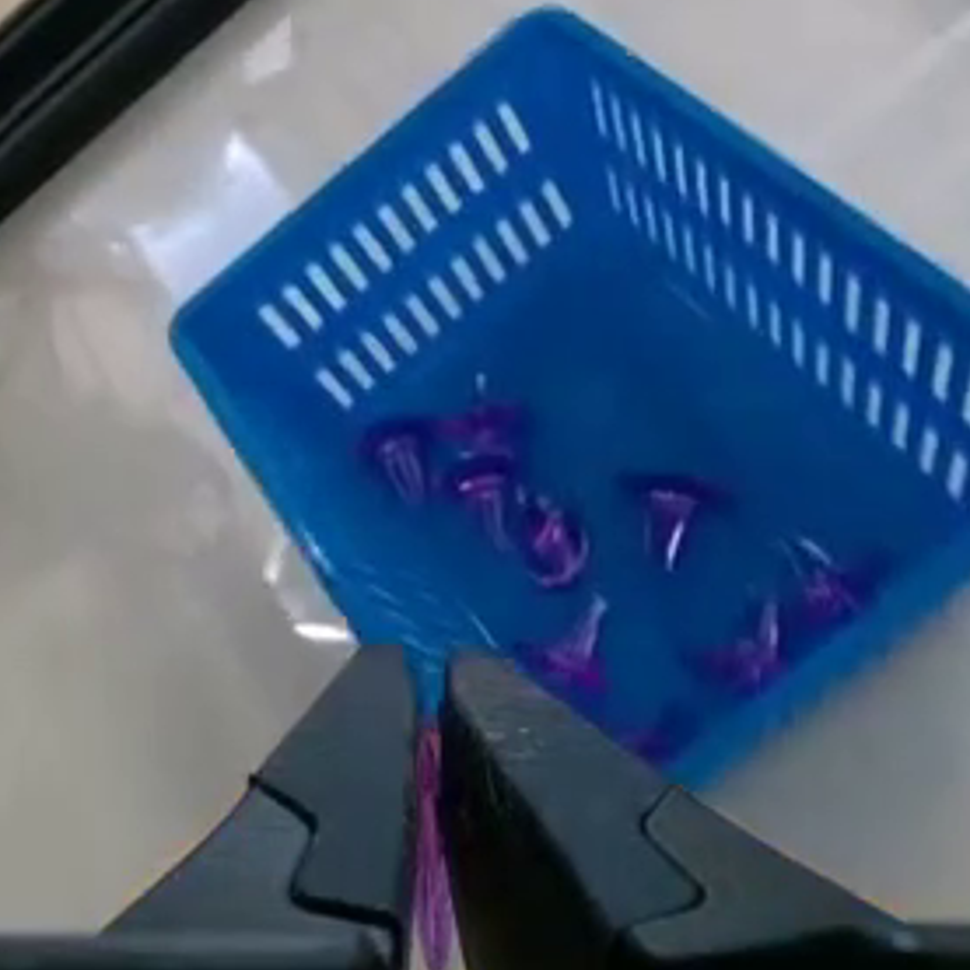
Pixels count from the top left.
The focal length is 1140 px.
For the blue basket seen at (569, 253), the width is 11 cm.
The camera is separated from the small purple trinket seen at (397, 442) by 28 cm.
